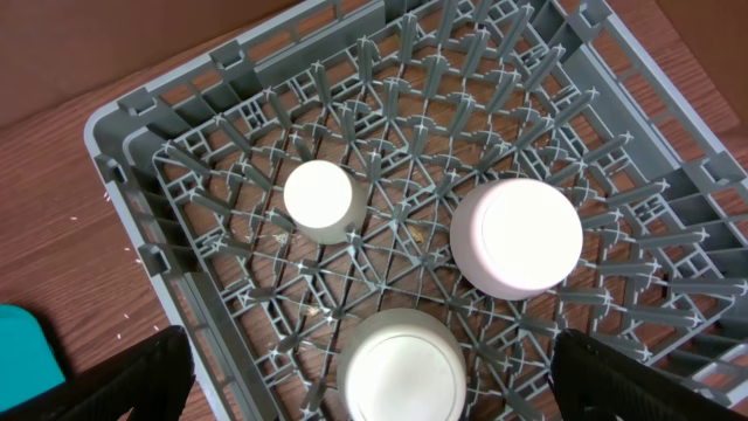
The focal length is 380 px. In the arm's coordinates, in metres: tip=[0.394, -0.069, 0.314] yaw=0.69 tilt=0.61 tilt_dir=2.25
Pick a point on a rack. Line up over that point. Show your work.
Rack: at (129, 129)
Spot straight below the gripper: (369, 294)
Offset right in the image ≈ -0.241 m
Offset up in the image ≈ 0.161 m
Image right, in the arm's axes = (cos(yaw), sin(yaw)) = (cos(0.69), sin(0.69)) = (0.771, 0.637)
Image up, in the arm's axes = (-sin(yaw), cos(yaw)) = (-0.637, 0.771)
Move = offset right × image right + offset up × image up = -0.241 × (0.771, 0.637) + 0.161 × (-0.637, 0.771) = (-0.288, -0.029) m
Goal = tip + move = (0.394, -0.069) + (-0.288, -0.029) = (0.106, -0.098) m
Distance to move = √((-0.288)² + (-0.029)²) = 0.289 m
Already lined up (within 0.02 m)? 0.289 ≥ 0.02, so no
